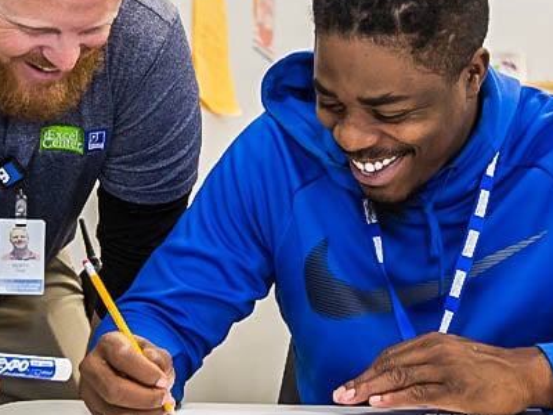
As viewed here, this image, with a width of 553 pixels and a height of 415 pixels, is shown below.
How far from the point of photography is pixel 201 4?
356cm

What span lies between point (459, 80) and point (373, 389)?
16.1 inches

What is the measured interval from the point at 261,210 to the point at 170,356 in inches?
8.8

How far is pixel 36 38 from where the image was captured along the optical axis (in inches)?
62.0

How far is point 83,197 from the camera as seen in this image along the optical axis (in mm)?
1965

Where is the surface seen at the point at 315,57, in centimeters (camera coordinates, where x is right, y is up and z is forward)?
(4, 17, 159)

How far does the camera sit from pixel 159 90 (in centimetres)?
190

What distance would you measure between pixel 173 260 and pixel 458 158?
0.36m

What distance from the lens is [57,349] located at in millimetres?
2041

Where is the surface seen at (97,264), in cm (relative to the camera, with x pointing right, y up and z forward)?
(-28, -9, 219)

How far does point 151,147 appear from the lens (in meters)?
1.94

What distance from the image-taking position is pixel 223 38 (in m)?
3.78

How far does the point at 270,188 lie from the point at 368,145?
0.19m

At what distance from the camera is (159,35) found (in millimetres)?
1889

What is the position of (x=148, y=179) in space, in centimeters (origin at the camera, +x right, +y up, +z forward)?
(-18, 4, 197)

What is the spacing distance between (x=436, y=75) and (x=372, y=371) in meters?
0.36

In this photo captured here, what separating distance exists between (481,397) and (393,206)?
0.34 meters

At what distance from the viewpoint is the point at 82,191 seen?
194cm
